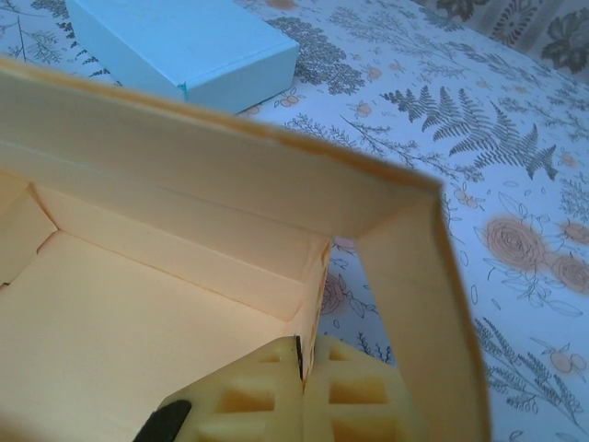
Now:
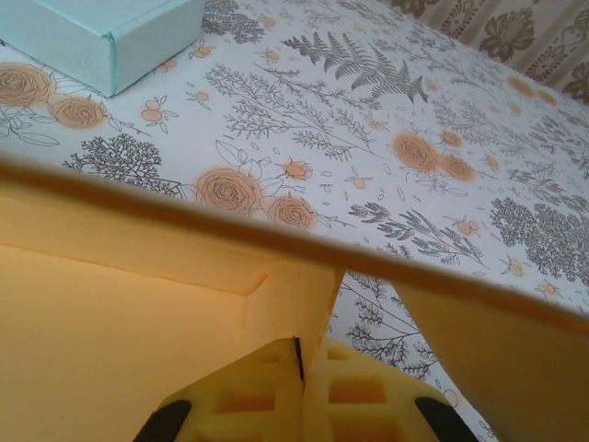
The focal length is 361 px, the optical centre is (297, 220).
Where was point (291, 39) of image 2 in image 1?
[393, 92]
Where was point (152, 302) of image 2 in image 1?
[130, 355]
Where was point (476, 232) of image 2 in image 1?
[579, 373]
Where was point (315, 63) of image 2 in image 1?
[413, 120]
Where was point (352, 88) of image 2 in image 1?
[451, 153]
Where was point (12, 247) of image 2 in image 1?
[41, 268]
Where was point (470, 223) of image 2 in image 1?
[574, 357]
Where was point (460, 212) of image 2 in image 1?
[560, 337]
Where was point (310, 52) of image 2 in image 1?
[411, 107]
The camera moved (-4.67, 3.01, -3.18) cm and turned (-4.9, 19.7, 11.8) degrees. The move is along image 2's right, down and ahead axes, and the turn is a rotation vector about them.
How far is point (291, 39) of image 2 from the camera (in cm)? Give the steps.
Match in image 1: (393, 92)
Lens distortion: small
With the camera's turn undone = (393, 92) rotated by (4.9, -19.7, -11.8) degrees = (237, 54)
Disparity in x = 237 - 291 = -54 px
Pixels from centre = 237 - 297 = -60 px
Depth = (focal length * move right - pixels from centre * move ahead) / disparity = (361 * (-4.67) - (-60) * (-3.18)) / (-54) = (-1685.87 - 190.8) / (-54) = -1876.67 / (-54) = 34.8 cm
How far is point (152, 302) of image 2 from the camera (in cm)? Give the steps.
Match in image 1: (130, 355)
Lens distortion: small
With the camera's turn undone = (130, 355) rotated by (4.9, -19.7, -11.8) degrees = (-7, 401)
Disparity in x = -7 - 152 = -159 px
Pixels from centre = -7 - 297 = -304 px
Depth = (focal length * move right - pixels from centre * move ahead) / disparity = (361 * (-4.67) - (-304) * (-3.18)) / (-159) = (-1685.87 - 966.72) / (-159) = -2652.59 / (-159) = 16.7 cm
